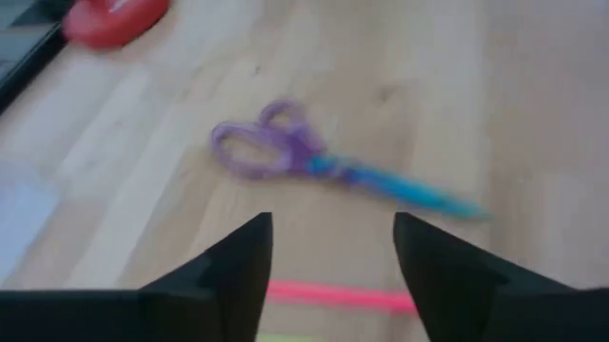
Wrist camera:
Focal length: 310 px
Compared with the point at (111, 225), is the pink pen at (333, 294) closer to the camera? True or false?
True
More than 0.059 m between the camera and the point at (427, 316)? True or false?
True
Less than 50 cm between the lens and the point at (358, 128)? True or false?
True
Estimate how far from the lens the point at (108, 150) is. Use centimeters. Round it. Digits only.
30
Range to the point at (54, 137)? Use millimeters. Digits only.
332
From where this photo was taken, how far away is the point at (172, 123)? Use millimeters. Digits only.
293
